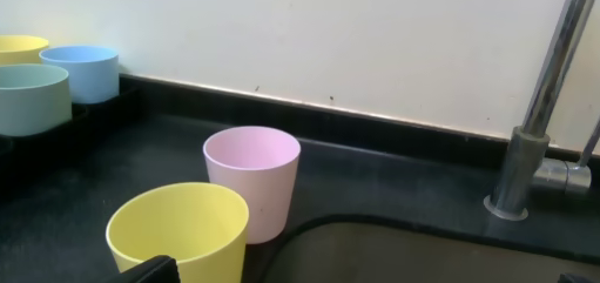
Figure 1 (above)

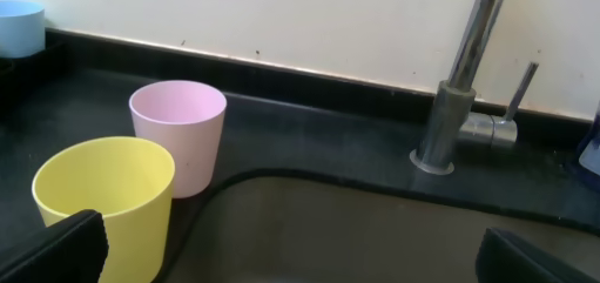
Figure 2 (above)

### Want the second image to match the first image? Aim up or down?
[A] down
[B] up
[B] up

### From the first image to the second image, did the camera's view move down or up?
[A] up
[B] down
[B] down

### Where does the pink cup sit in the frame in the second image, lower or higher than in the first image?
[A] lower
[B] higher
[B] higher

